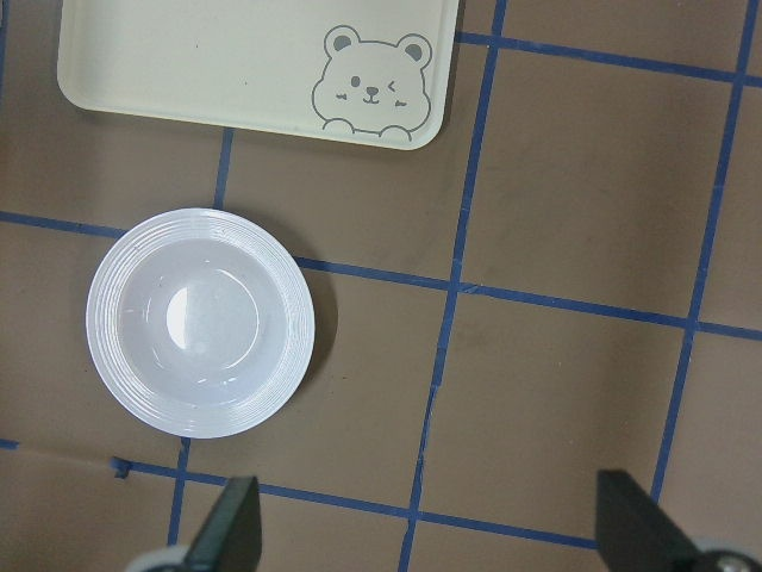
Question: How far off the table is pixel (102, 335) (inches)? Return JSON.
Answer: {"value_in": 1.2}

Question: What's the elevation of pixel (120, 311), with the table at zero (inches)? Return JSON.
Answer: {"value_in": 1.0}

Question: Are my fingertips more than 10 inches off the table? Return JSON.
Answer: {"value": true}

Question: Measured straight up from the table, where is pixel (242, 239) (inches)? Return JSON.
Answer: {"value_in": 1.2}

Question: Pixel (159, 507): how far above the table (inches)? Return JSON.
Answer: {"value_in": 0.0}

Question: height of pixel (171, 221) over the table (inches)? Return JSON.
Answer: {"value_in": 1.3}

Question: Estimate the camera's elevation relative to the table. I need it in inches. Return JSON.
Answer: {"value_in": 21.7}

